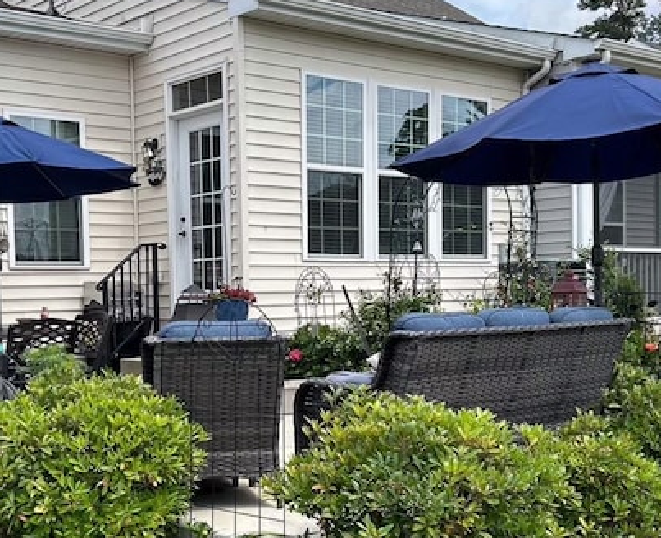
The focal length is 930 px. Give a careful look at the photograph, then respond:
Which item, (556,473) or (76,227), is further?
(76,227)

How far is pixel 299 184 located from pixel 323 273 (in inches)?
33.5

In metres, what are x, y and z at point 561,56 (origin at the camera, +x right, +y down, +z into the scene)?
(2.43, -2.23, 9.87)

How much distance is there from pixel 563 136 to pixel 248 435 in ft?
7.10

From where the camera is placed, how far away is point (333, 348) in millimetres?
8077

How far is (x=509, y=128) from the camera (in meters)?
4.98

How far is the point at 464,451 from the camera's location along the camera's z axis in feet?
10.1

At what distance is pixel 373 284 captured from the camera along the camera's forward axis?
29.5ft

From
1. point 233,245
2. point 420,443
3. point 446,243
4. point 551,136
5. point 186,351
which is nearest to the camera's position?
point 420,443

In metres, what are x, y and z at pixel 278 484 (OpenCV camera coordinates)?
(-0.18, 0.75, 3.23)

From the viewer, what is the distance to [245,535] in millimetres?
3272

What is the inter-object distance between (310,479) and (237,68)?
546 centimetres

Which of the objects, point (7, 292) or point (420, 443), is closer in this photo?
point (420, 443)

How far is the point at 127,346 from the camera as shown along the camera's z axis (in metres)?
8.10

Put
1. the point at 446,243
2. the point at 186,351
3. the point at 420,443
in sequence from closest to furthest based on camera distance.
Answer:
the point at 420,443 < the point at 186,351 < the point at 446,243

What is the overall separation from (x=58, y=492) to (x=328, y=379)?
1710 mm

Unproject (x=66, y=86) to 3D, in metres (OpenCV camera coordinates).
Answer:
(-2.48, -1.72, 8.72)

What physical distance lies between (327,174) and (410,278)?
1395 millimetres

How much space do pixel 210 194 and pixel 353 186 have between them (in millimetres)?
1364

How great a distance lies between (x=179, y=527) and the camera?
3345 mm

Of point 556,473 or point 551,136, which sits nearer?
point 556,473

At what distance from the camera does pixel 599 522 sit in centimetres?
335

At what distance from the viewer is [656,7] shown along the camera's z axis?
4217 cm
